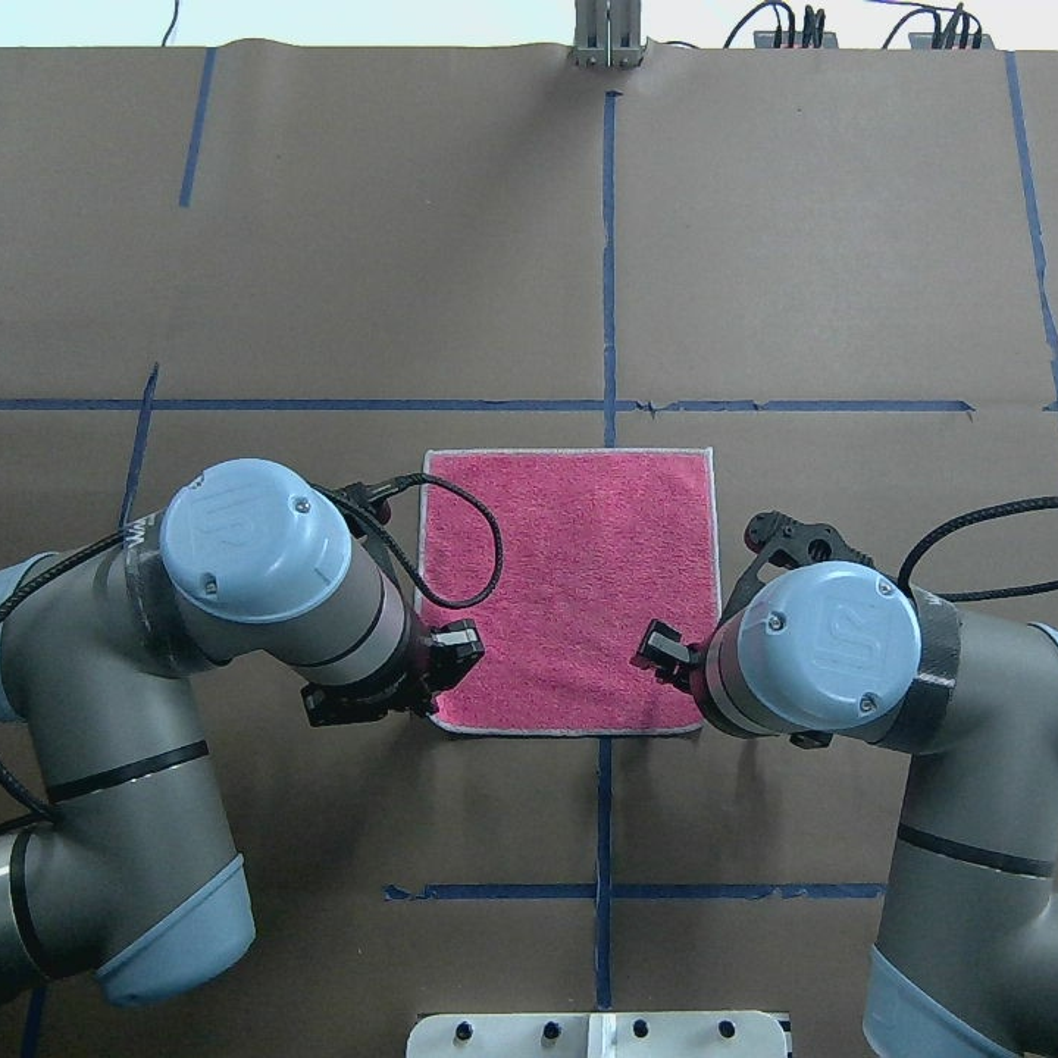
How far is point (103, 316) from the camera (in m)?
0.930
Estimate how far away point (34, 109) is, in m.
1.004
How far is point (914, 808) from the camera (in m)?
0.507
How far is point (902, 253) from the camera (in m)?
0.956
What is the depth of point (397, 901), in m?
0.754
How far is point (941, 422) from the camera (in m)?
0.894
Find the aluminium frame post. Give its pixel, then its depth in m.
(607, 34), 0.992 m
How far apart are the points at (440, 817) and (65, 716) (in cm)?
33.9
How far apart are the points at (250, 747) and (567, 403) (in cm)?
38.1
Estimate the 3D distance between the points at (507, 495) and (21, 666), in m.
0.430
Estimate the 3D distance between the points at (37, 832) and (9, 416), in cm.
53.2
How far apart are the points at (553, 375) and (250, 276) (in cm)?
29.7
